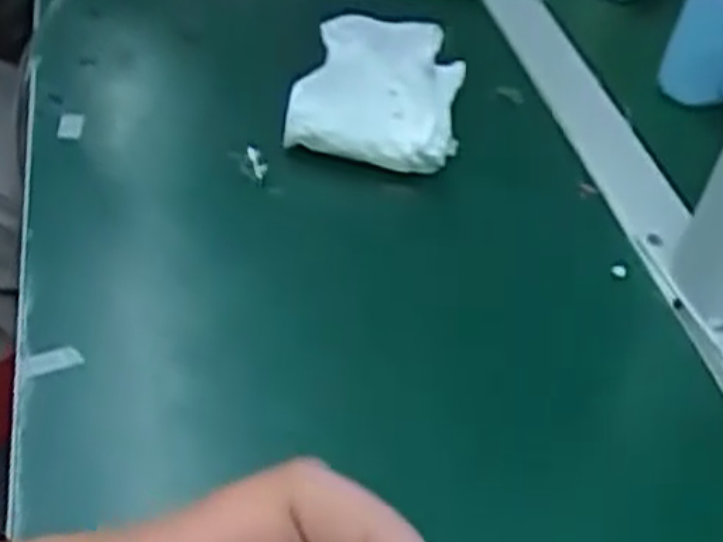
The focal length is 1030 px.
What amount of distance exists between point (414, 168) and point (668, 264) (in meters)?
0.135

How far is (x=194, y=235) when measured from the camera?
0.659 metres

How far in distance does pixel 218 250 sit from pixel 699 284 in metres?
0.302

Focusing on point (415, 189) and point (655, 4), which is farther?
point (655, 4)

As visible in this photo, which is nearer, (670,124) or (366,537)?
(366,537)

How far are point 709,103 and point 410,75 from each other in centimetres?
19.9

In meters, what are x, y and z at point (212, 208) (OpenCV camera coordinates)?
(-0.093, -0.039, 0.643)

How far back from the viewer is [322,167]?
548 millimetres

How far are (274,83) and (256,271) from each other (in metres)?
0.158

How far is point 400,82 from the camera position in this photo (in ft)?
1.809

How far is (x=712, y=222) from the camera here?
48.4cm

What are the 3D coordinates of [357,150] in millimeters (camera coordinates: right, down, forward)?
(-2, -64, 546)

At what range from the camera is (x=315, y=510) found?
0.217 metres

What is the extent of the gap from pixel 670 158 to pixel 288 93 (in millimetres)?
282

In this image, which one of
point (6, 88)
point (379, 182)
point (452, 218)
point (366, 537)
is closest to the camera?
point (366, 537)

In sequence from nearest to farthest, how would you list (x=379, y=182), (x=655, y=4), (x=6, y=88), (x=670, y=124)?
1. (x=379, y=182)
2. (x=670, y=124)
3. (x=655, y=4)
4. (x=6, y=88)

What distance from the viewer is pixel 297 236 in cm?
61.7

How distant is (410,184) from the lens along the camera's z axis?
0.545 m

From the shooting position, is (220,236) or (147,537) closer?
(147,537)

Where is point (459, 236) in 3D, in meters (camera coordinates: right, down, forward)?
(0.056, -0.020, 0.596)

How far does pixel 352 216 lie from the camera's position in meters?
0.560

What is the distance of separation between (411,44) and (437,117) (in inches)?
2.02

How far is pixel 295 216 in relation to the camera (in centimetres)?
60.5
